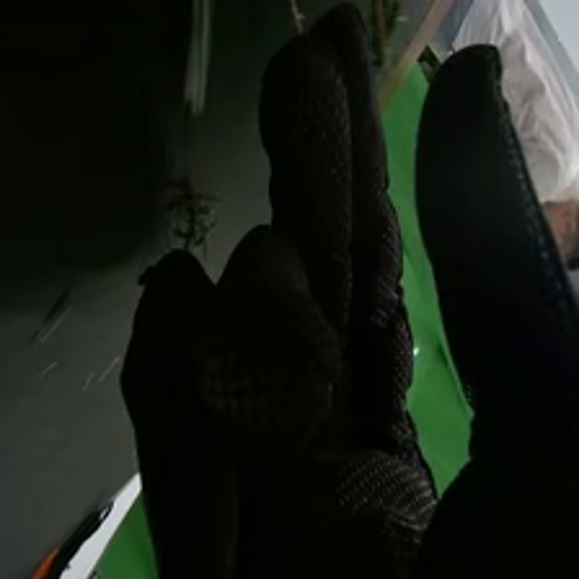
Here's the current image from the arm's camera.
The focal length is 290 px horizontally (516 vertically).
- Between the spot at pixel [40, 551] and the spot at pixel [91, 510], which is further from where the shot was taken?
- The spot at pixel [91, 510].
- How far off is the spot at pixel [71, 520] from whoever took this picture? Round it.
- Approximately 19 centimeters.
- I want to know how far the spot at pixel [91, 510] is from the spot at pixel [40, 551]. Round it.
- Approximately 4 centimeters.
